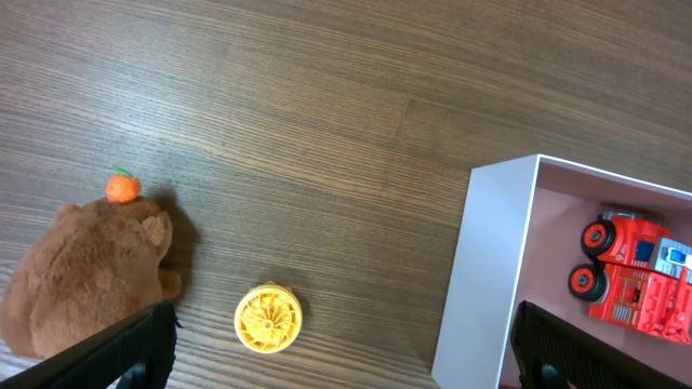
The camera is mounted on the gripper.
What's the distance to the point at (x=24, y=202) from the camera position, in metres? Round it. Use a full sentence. The camera is separated from the point at (x=24, y=202) by 0.27 m.
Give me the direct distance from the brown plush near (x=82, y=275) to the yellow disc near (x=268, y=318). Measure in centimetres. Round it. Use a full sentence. The Euclidean distance from the brown plush near (x=82, y=275) to the yellow disc near (x=268, y=318) measures 12 cm.
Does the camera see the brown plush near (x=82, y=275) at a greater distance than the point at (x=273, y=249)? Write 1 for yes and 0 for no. 0
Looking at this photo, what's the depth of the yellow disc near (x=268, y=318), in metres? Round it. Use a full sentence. The distance between the lens and the yellow disc near (x=268, y=318) is 0.27 m.
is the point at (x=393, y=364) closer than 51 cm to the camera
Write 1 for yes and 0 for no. 1
